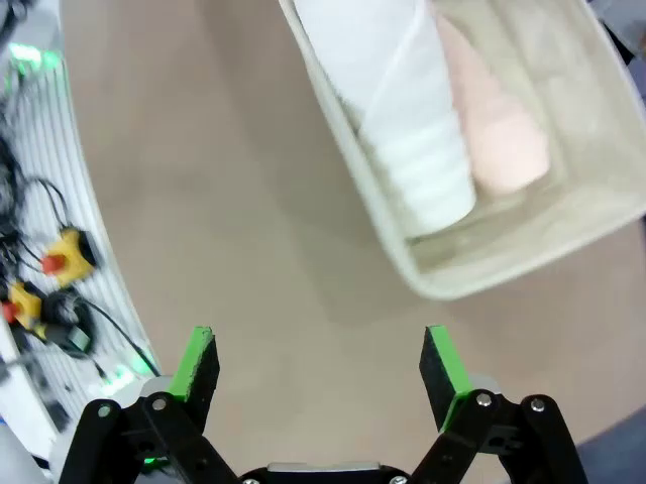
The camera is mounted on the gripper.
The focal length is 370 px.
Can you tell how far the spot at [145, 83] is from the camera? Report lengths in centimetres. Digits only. 36.8
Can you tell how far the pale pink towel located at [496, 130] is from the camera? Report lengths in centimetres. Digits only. 25.4
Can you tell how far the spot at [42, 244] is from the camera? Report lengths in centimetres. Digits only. 60.4
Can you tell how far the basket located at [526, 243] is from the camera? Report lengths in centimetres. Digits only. 24.4
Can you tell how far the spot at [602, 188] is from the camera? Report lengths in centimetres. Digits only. 25.0
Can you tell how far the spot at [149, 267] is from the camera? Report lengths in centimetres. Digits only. 39.7
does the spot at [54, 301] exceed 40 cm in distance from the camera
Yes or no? Yes.
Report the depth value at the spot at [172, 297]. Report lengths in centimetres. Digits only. 39.6
